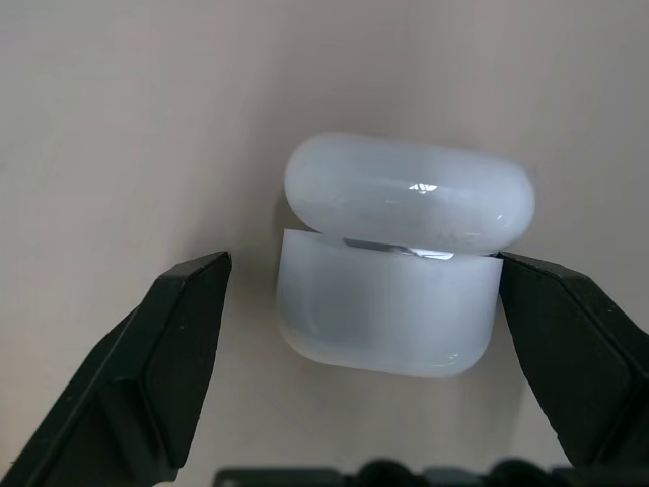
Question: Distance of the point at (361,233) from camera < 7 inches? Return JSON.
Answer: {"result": true}

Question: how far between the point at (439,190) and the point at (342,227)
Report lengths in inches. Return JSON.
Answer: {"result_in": 0.8}

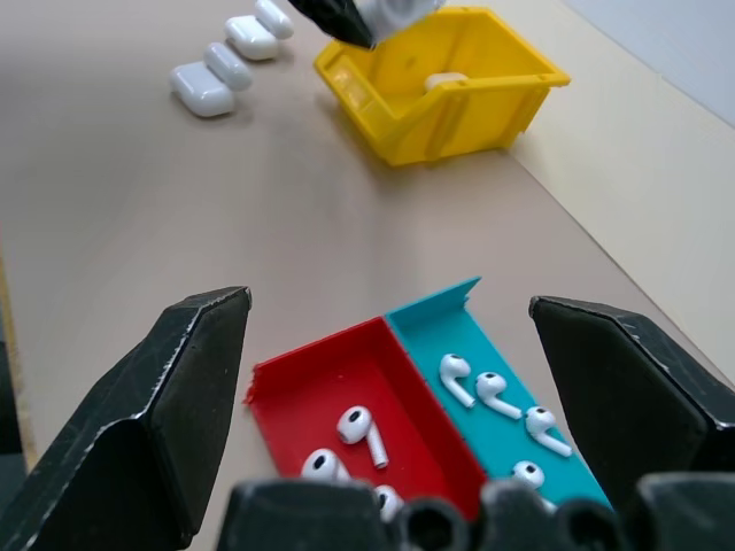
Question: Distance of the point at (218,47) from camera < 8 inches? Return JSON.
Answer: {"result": false}

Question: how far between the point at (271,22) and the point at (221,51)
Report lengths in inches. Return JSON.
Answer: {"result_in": 3.1}

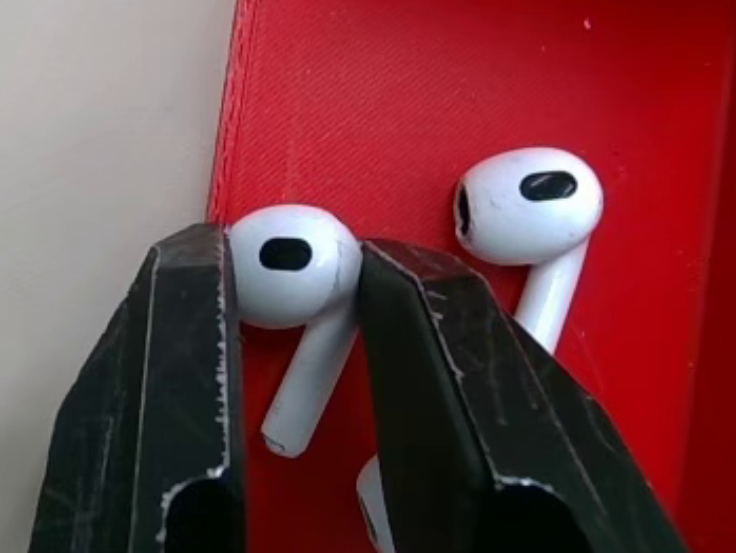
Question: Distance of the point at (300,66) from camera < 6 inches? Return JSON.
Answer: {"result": true}

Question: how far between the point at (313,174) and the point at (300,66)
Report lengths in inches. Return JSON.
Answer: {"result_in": 0.6}

